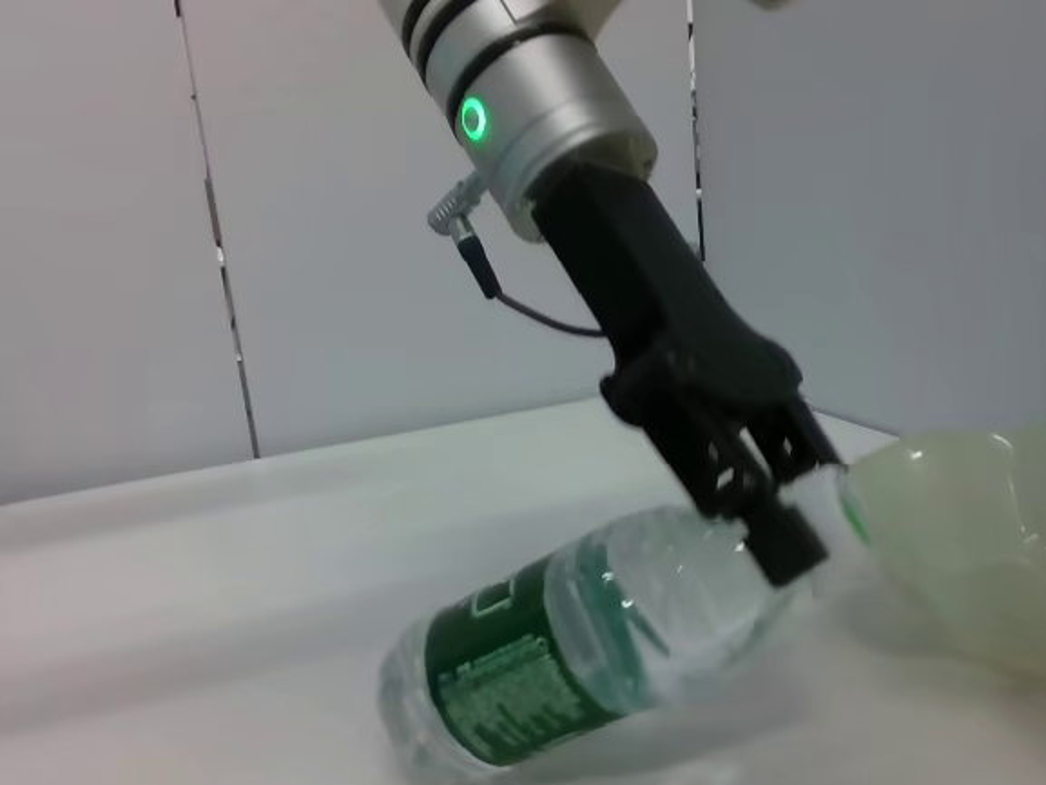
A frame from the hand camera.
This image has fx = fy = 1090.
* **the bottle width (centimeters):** 5.6
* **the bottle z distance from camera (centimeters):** 33.7
